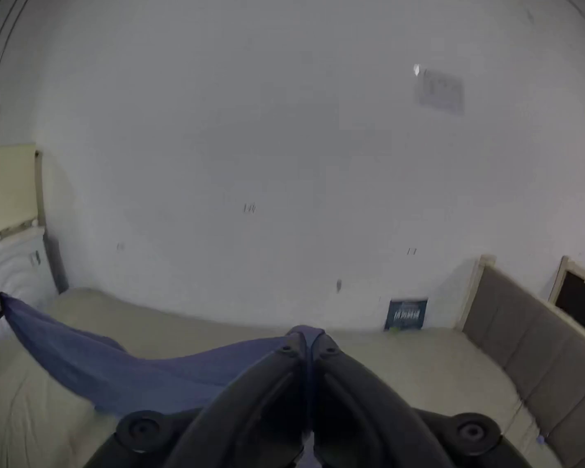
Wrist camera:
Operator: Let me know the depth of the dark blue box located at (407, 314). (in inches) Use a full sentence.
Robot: Seen from the camera, the dark blue box located at (407, 314) lies at a depth of 34in.
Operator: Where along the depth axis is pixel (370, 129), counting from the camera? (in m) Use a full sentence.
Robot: The distance from the camera to pixel (370, 129) is 0.71m.
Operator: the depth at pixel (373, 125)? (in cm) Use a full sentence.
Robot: In camera coordinates, pixel (373, 125) has a depth of 70cm.
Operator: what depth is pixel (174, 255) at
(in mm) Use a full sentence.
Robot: Pixel (174, 255) lies at roughly 870mm from the camera.
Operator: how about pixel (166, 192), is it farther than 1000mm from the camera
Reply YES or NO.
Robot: NO
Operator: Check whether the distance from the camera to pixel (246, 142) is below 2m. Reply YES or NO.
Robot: YES
